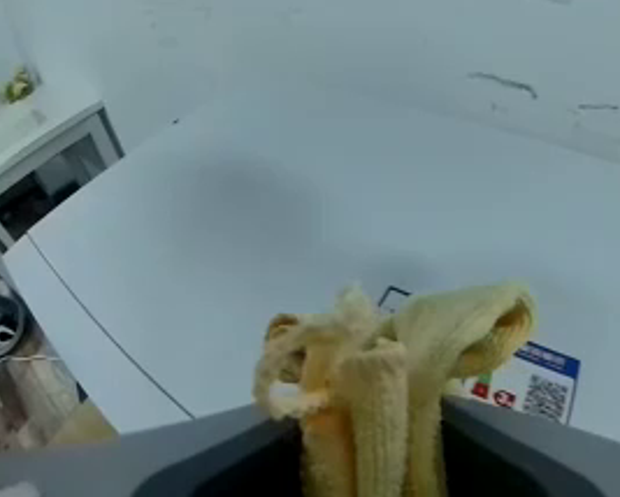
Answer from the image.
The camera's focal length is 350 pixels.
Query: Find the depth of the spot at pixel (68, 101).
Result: ~1.133 m
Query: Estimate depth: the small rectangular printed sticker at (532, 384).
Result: ~0.117 m
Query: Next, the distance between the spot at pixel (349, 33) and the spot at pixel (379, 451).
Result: ~0.457 m
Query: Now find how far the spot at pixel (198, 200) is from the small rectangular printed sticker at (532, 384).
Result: ~0.218 m
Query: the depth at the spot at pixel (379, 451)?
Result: ~0.073 m
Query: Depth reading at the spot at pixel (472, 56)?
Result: ~0.322 m
